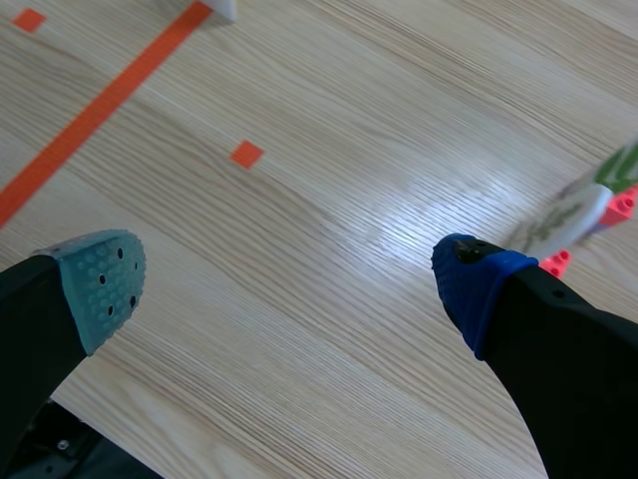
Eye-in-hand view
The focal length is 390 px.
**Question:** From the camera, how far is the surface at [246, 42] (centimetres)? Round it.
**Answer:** 34 centimetres.

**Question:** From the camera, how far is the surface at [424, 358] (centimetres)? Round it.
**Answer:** 28 centimetres.

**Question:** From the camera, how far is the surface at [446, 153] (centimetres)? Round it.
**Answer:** 33 centimetres.

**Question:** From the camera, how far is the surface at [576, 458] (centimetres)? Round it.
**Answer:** 7 centimetres.

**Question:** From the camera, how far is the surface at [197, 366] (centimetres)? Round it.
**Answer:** 26 centimetres.

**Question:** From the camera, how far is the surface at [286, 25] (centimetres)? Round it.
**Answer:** 35 centimetres.

